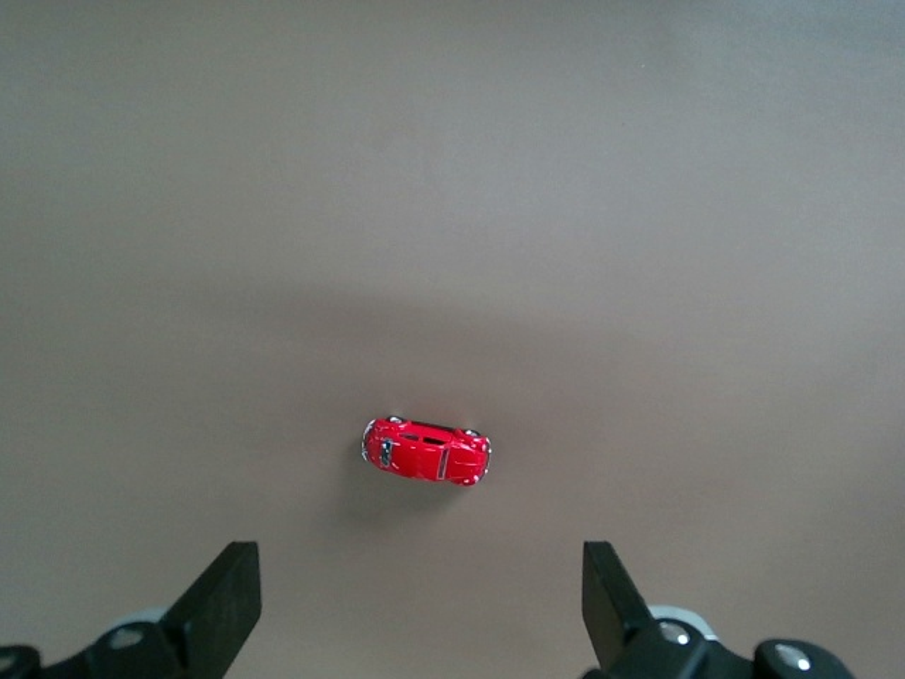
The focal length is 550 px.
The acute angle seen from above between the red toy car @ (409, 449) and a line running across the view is 12°.
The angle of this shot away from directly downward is 10°.
